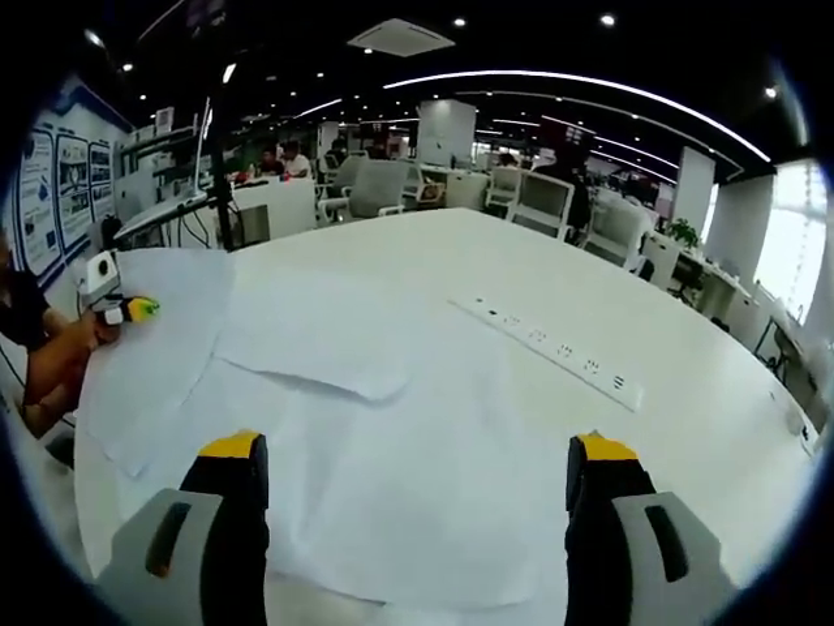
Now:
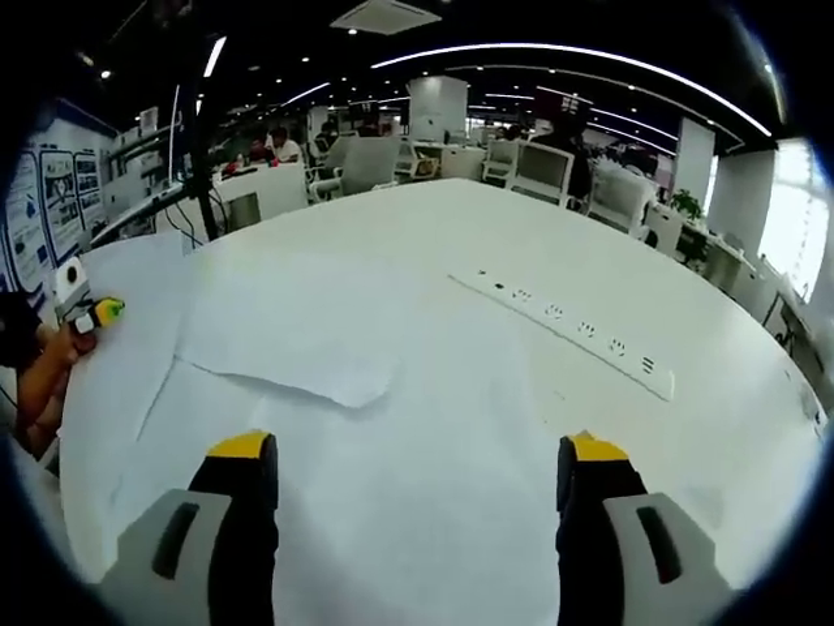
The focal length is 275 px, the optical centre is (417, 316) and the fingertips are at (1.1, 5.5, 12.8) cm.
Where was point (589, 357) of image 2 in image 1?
[566, 375]
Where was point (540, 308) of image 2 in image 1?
[526, 331]
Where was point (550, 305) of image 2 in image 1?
[535, 329]
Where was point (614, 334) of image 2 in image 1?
[589, 355]
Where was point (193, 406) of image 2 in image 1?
[230, 398]
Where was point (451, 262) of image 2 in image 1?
[451, 287]
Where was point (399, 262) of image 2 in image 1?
[408, 287]
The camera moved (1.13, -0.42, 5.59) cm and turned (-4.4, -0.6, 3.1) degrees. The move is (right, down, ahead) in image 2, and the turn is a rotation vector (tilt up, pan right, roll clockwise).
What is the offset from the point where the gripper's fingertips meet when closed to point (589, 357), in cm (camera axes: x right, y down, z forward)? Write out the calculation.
Match in image 1: (566, 375)
Lens distortion: too large to triangulate
Depth ≈ 22.2 cm
Right of the camera ≈ 16.3 cm
Down from the camera ≈ 3.9 cm
Offset = (right, down, depth) - fingertips = (16.3, 3.9, 22.2) - (1.1, 5.5, 12.8) = (15.2, -1.6, 9.4) cm
Between the fingers? no
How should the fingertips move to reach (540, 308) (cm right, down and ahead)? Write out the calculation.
Match in image 1: (526, 331)
Lens distortion: small
With the camera's turn undone = (526, 331) rotated by (4.4, 0.6, -3.1) degrees = (529, 304)
Disparity in x = 529 - 540 = -11 px
Pixels from centre = 529 - 417 = 112 px
Depth = (focal length · move right - pixels from centre · move ahead) / disparity = (275 · 1.13 - 112 · 5.59) / (-11) = (310.75 - 626.08) / (-11) = -315.33 / (-11) = 28.7 cm
Right of the camera ≈ 13.7 cm
Down from the camera ≈ -0.9 cm
Offset = (right, down, depth) - fingertips = (13.7, -0.9, 28.7) - (1.1, 5.5, 12.8) = (12.6, -6.4, 15.9) cm
Between the fingers? no
